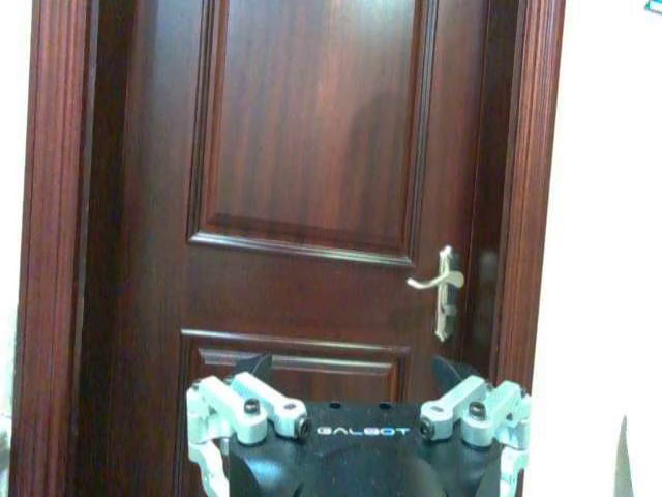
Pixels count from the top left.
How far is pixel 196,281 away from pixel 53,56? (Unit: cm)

32.1 cm

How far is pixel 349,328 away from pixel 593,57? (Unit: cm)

59.7 cm

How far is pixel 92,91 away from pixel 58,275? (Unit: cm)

21.0 cm

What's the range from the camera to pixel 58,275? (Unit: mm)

484 mm

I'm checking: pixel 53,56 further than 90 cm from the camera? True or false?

False

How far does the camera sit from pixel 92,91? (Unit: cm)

49.8 cm

